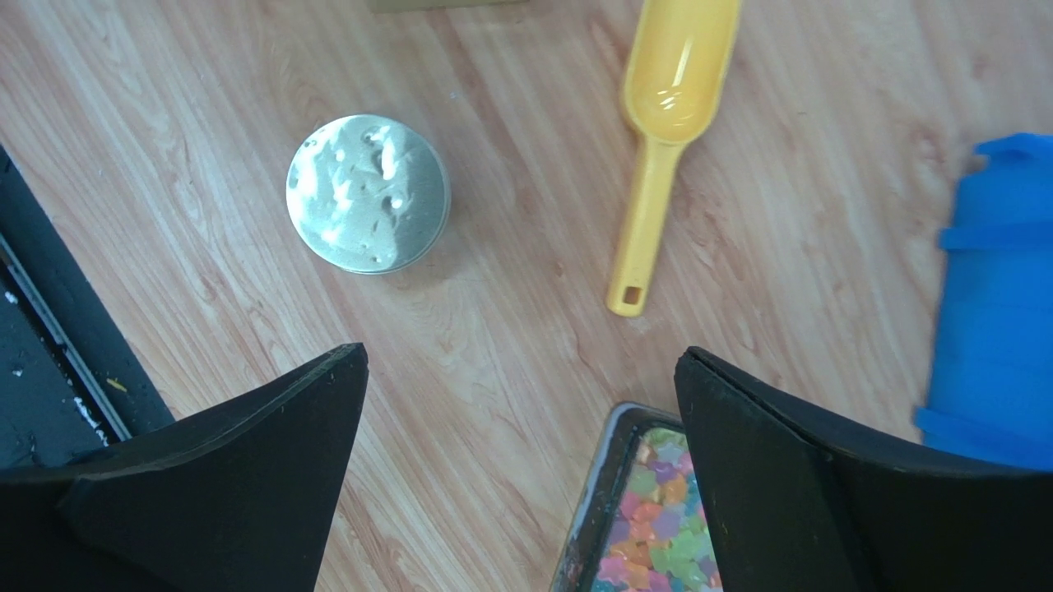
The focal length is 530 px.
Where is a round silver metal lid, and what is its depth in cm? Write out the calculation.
Pixel: (367, 183)
Edge pixels: (310, 136), (425, 252)
Apparent span = sqrt((425 - 310)^2 + (252 - 136)^2) = 163 px
Real span: about 8.2 cm
Distance from the camera = focal length * real span / apparent span = 530 * 8.2 / 163 = 26.7 cm
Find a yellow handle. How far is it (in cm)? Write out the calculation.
Pixel: (660, 154)
Edge pixels: (620, 314), (663, 142)
Apparent span = sqrt((663 - 620)^2 + (314 - 142)^2) = 177 px
Real span: about 11.0 cm
Distance from the camera = focal length * real span / apparent span = 530 * 11.0 / 177 = 32.9 cm
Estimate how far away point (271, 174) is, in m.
0.330
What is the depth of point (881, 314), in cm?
39.6
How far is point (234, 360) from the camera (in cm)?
33.4
